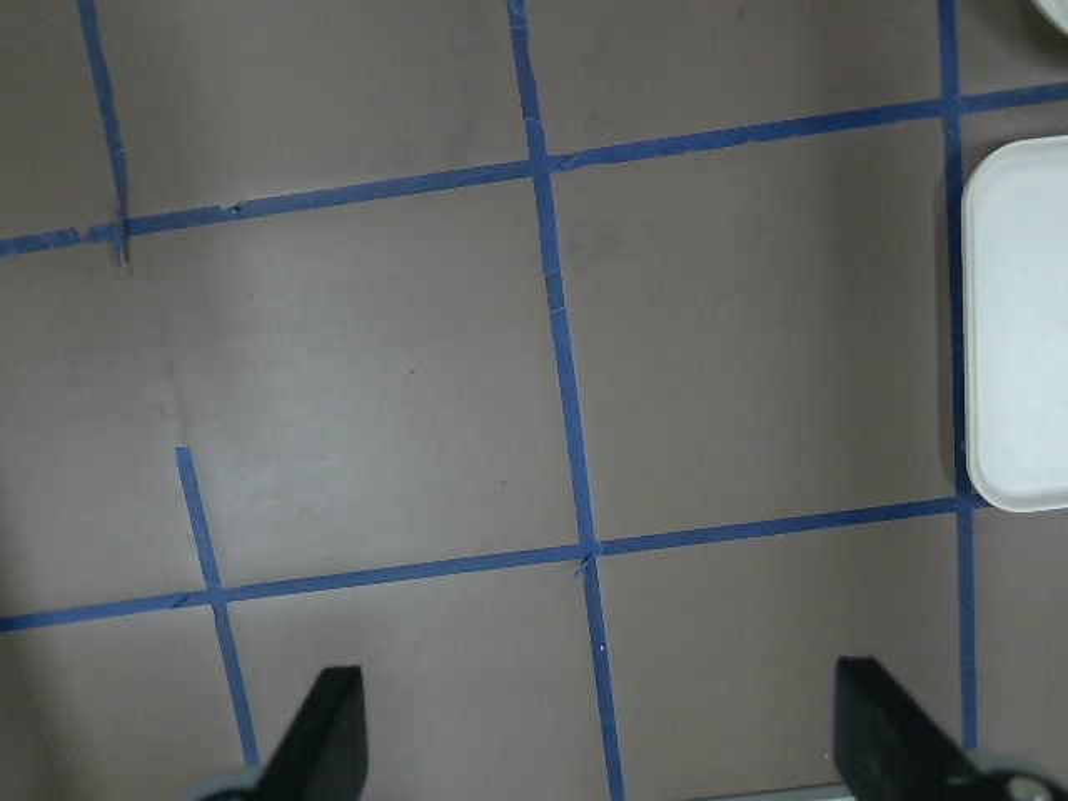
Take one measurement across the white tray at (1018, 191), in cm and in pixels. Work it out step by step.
Actual size ≈ 22.4 cm
Opposite edges: (1015, 142), (1015, 509)
Size in the image = 509 − 142 = 367 px
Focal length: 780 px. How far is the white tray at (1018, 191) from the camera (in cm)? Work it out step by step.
Distance = focal length × actual size ÷ size in the image = 780 × 22.4 ÷ 367 = 47.6 cm
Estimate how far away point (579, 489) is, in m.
0.49
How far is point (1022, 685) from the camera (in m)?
0.52
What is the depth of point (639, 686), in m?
0.52
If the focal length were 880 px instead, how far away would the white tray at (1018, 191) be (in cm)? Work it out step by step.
Distance = focal length × actual size ÷ size in the image = 880 × 22.4 ÷ 367 = 53.7 cm
